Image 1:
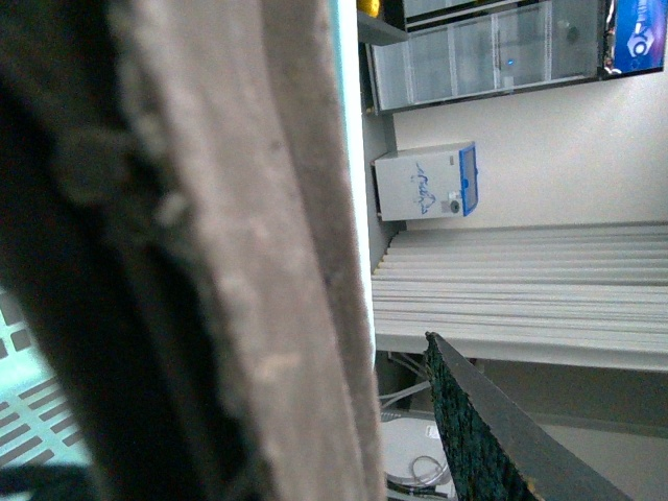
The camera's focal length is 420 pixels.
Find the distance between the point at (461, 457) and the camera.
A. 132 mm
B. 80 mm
B.
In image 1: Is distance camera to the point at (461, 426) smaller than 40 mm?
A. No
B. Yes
A.
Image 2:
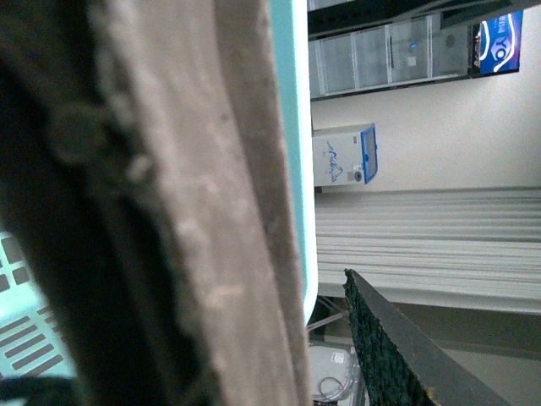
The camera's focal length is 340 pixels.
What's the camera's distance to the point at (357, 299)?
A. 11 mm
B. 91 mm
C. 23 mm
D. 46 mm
B.
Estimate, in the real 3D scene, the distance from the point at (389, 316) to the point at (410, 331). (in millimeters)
6 mm
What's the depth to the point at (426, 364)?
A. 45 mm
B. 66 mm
B.
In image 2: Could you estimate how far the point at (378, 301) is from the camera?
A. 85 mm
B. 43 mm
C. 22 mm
A.
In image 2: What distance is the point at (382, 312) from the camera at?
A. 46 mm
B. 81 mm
B.
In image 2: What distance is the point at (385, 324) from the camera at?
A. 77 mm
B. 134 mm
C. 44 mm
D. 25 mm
A.
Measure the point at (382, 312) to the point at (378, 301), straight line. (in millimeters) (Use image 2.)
4 mm
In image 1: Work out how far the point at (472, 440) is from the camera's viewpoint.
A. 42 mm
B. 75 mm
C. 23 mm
B.
